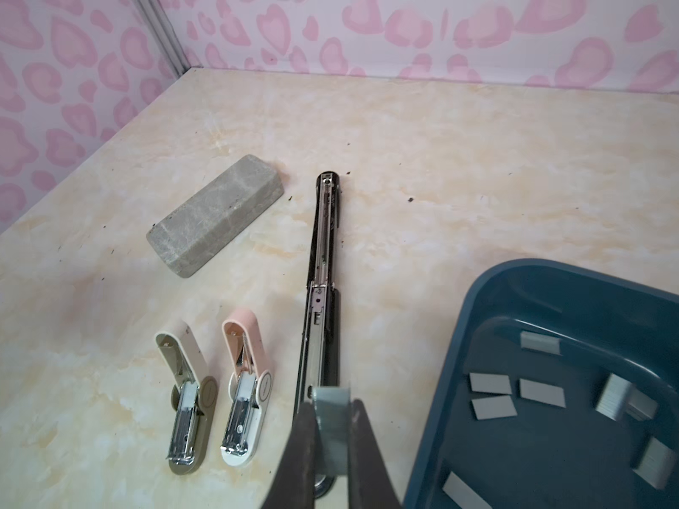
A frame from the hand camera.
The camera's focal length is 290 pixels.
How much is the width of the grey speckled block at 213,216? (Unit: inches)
Looks like 2.8 in.
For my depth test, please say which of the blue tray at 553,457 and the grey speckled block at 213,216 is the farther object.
The grey speckled block is the farther one.
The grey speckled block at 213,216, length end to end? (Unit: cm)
Around 15.7 cm long.
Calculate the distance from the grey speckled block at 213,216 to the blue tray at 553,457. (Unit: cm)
roughly 35.0 cm
